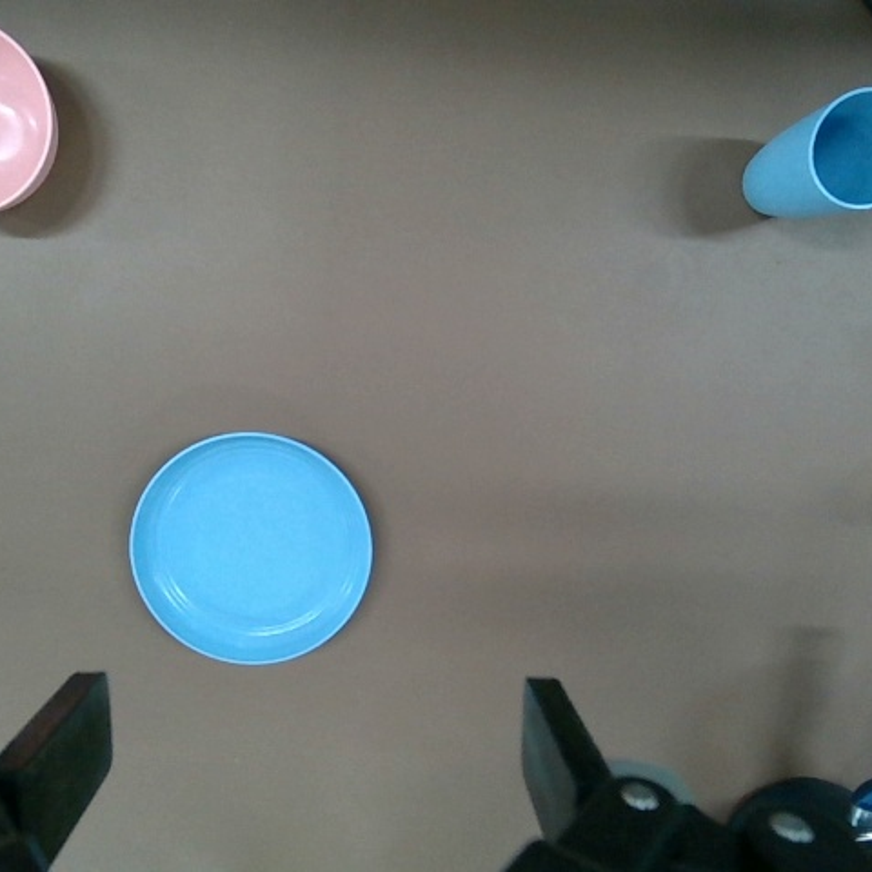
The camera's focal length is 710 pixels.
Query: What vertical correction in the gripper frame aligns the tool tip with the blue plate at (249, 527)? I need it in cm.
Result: 6.6 down
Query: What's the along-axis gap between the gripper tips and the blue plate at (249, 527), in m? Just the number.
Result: 0.429
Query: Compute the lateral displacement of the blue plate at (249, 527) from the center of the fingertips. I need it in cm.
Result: 8.7 left
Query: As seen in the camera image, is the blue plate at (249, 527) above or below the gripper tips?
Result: above
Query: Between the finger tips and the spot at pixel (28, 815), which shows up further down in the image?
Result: the spot at pixel (28, 815)
